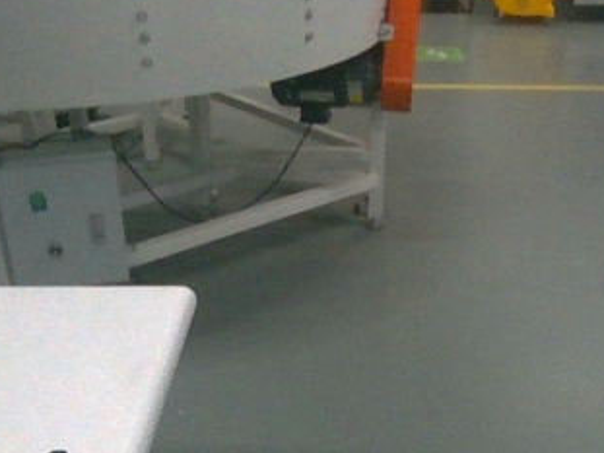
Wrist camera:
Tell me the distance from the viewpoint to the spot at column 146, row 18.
156.1 centimetres
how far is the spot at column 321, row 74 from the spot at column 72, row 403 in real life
170.5 centimetres
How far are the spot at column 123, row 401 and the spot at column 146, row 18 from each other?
118.0 centimetres
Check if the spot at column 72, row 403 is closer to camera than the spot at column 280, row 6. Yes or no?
Yes
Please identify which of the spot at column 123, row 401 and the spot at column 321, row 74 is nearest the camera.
The spot at column 123, row 401
